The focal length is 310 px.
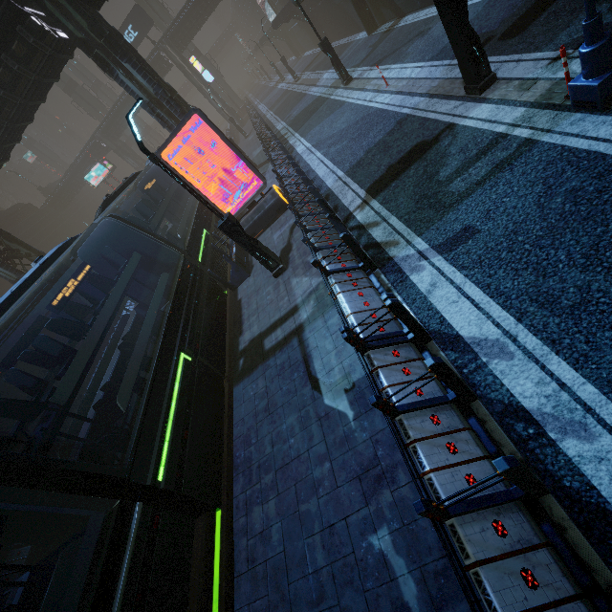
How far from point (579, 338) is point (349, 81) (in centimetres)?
1898

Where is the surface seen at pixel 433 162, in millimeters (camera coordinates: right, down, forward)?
(3308, -3729, 7930)

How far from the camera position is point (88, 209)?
48906 millimetres

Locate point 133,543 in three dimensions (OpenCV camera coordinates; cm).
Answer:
(-252, 347, 447)

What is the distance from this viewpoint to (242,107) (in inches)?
1901

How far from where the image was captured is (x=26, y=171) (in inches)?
2862

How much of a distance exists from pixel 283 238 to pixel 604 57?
29.4 ft

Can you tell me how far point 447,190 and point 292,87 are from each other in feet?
106

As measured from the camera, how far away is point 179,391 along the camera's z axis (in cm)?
709

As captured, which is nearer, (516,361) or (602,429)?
(602,429)

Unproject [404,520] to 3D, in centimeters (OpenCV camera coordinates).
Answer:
(129, 281, 400)

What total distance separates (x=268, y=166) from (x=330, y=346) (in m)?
16.6

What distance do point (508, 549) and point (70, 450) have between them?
27.2 feet

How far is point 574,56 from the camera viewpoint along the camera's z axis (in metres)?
6.60

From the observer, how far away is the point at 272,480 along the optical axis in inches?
228

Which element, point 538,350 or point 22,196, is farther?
point 22,196

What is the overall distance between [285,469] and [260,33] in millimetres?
78729

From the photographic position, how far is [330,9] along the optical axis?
25.1 m

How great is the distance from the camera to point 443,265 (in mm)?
5879

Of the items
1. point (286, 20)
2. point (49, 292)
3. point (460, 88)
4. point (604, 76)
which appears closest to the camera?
point (604, 76)

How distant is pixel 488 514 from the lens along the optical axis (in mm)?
3078

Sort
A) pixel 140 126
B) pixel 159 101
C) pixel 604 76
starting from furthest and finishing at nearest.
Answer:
pixel 140 126, pixel 159 101, pixel 604 76

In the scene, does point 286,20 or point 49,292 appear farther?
point 286,20
